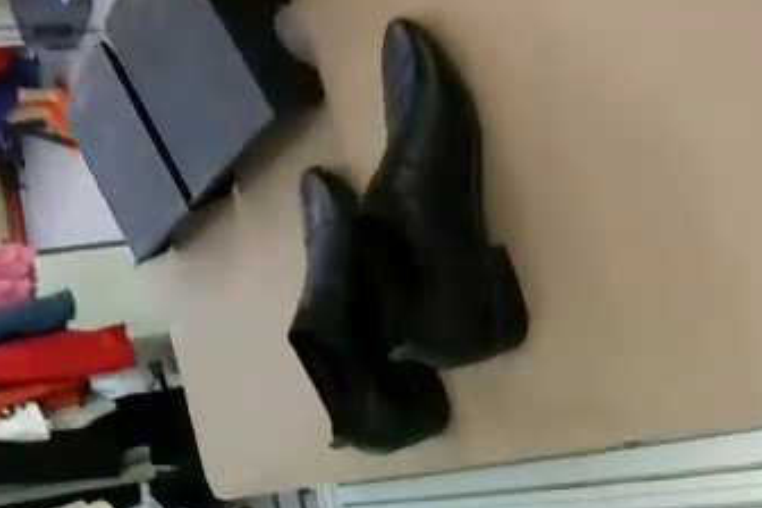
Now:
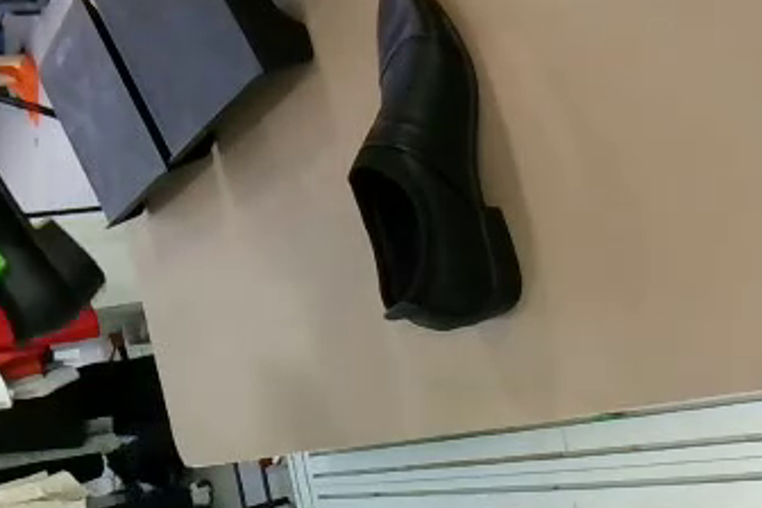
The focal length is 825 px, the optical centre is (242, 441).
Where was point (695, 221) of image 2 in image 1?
[692, 254]
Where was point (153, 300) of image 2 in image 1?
[180, 333]
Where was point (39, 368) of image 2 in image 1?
[77, 399]
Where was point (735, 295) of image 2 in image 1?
[733, 328]
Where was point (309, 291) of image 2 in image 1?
hidden
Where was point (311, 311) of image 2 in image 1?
hidden
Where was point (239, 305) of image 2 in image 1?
[263, 340]
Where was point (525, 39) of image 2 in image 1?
[524, 77]
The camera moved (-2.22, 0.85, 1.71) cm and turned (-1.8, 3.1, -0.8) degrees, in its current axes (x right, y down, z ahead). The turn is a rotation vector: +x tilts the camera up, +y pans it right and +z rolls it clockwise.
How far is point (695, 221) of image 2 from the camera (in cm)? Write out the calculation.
Match in image 1: (692, 254)
Lens distortion: too large to triangulate
Depth ≈ 42.4 cm
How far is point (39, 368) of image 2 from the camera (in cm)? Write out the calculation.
Match in image 1: (77, 399)
Lens distortion: small
With the camera's turn undone = (77, 399) rotated by (1.8, -3.1, 0.8) degrees = (30, 370)
Disparity in x = 30 - 39 = -9 px, too small to triangulate
Depth ≈ 225.7 cm
